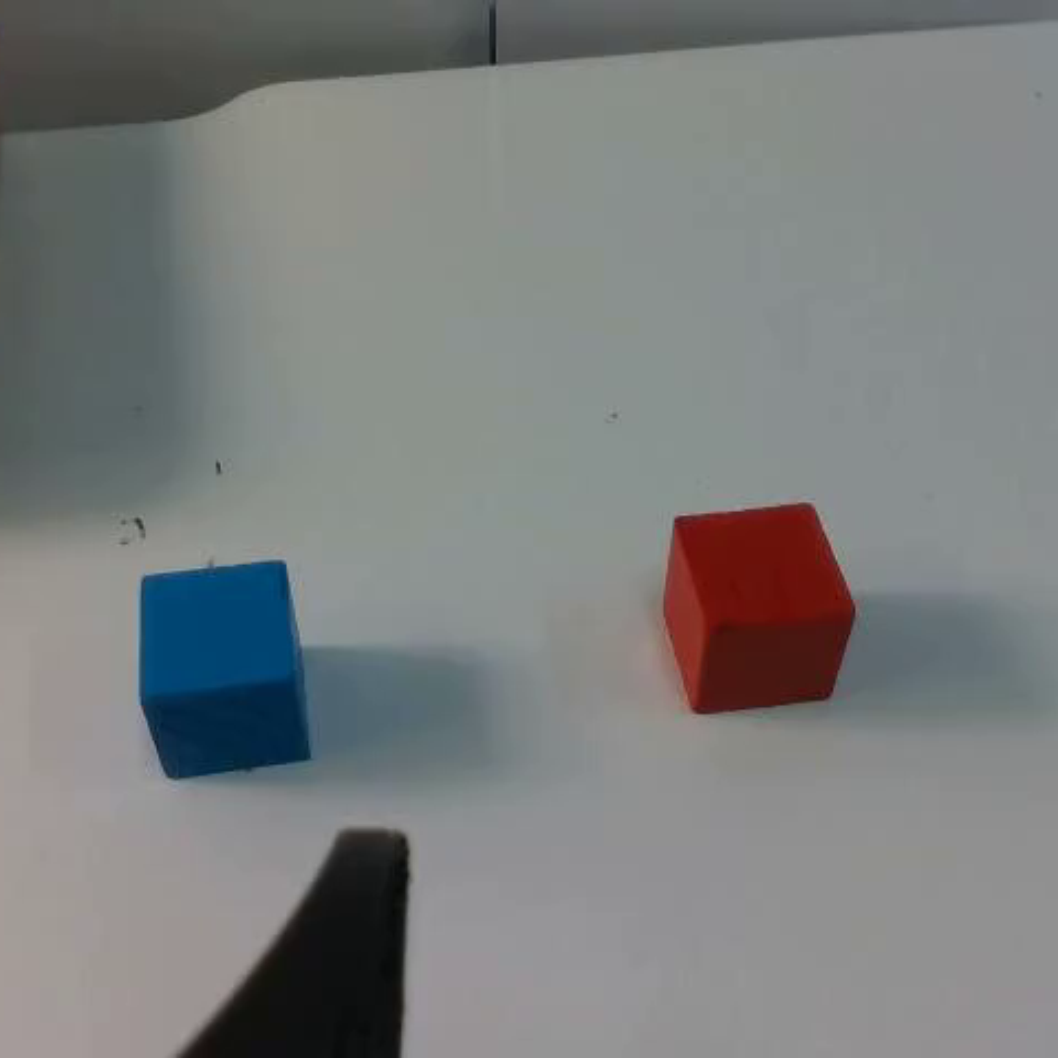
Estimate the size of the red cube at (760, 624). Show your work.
Actual size ≈ 6.7 cm
Edge pixels: (747, 510), (770, 705)
Apparent size = √((770 − 747)² + (705 − 510)²) = 196 px
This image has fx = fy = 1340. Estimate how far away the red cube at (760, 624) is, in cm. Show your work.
Distance from the camera = focal length × actual size ÷ apparent size = 1340 × 6.7 ÷ 196 = 45.8 cm
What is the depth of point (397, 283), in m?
0.63
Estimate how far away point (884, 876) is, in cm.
42.2
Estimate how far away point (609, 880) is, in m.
0.42
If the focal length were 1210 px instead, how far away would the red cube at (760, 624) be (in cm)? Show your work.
Distance from the camera = focal length × actual size ÷ apparent size = 1210 × 6.7 ÷ 196 = 41.4 cm
